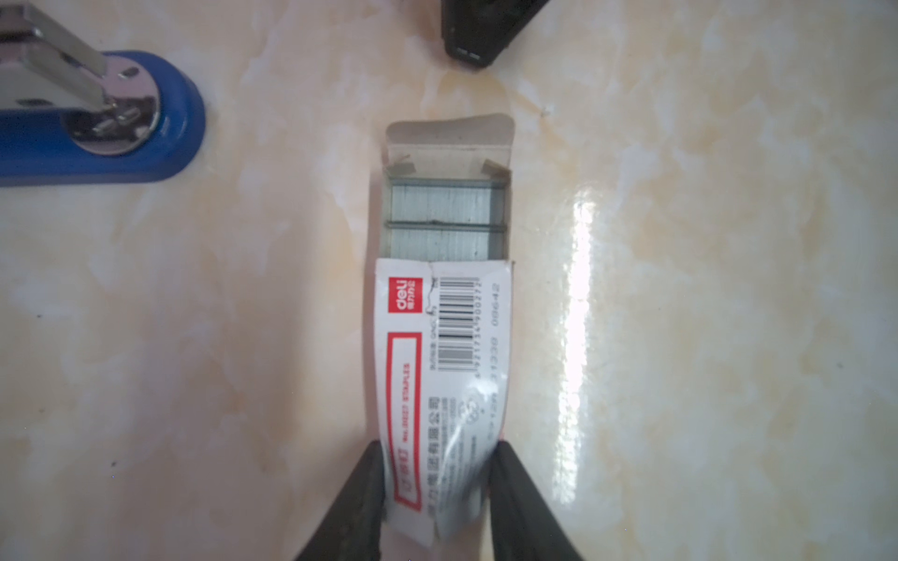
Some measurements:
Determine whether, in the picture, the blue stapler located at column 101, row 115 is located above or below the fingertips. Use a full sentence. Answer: The blue stapler located at column 101, row 115 appears above the fingertips in the picture.
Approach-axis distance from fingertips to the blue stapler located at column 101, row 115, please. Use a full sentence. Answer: The gripper's remaining advance to be level with the blue stapler located at column 101, row 115 is 4.4 cm.
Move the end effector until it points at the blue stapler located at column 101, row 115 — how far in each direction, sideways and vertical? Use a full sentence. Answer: For the TCP to aim directly at the blue stapler located at column 101, row 115, the required in-plane correction is 10.0 cm left and 8.7 cm up.
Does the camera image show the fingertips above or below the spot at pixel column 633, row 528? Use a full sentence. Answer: In the camera image, the fingertips are above the spot at pixel column 633, row 528.
